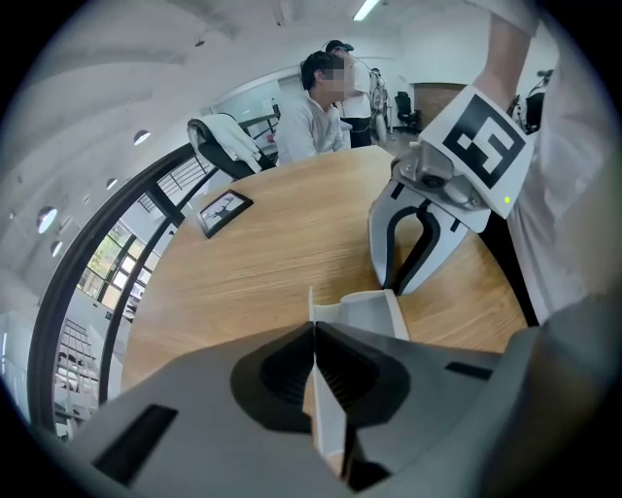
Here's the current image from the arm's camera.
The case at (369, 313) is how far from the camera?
15.2cm
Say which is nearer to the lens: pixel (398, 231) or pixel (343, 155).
Pixel (398, 231)
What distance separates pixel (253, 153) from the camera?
70.6cm
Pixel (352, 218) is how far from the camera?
24.6cm
